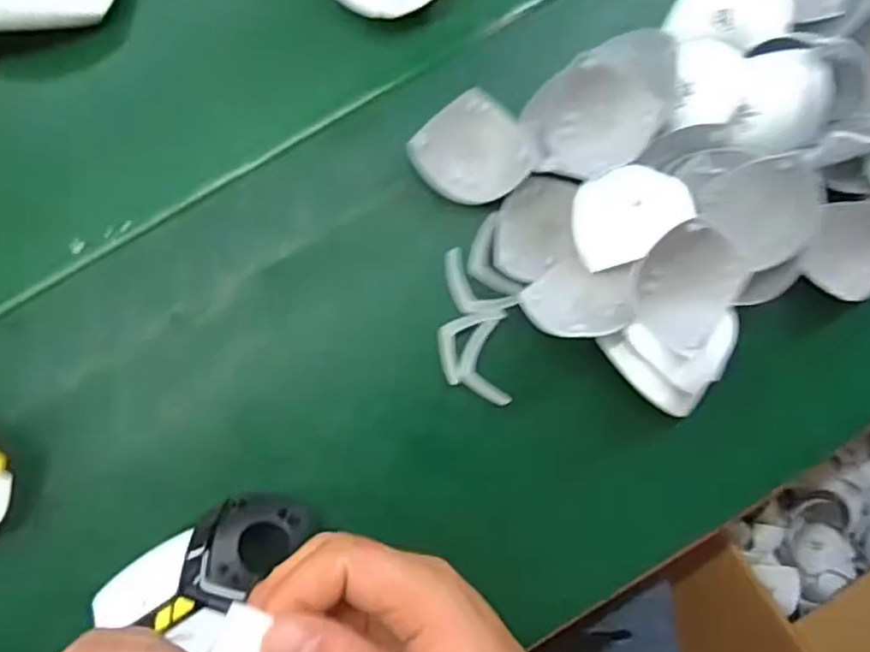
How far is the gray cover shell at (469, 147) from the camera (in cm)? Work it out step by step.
Edge pixels: (430, 188), (514, 115)
Physical span ≈ 6.0 cm
Apparent span = √((514 − 430)² + (188 − 115)²) = 111 px
Focal length ≈ 680 px
Distance = focal length × physical span / apparent span = 680 × 6.0 / 111 = 36.8 cm
